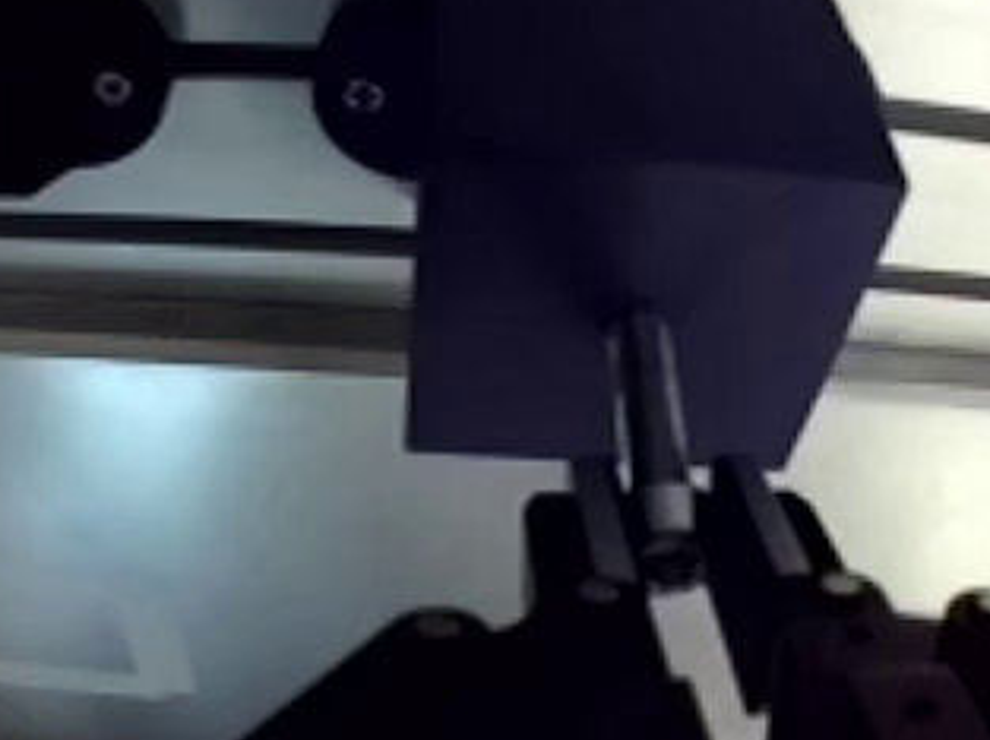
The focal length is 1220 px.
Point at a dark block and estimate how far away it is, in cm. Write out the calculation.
Position in the image: (659, 175)
Endpoints: (423, 183), (897, 210)
Apparent size = √((897 - 423)² + (210 - 183)²) = 475 px
Actual size ≈ 7.3 cm
Distance from the camera = focal length · actual size / apparent size = 1220 · 7.3 / 475 = 18.7 cm
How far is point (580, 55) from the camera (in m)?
0.189
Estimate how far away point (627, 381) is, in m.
0.188
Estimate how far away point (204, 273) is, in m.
0.291
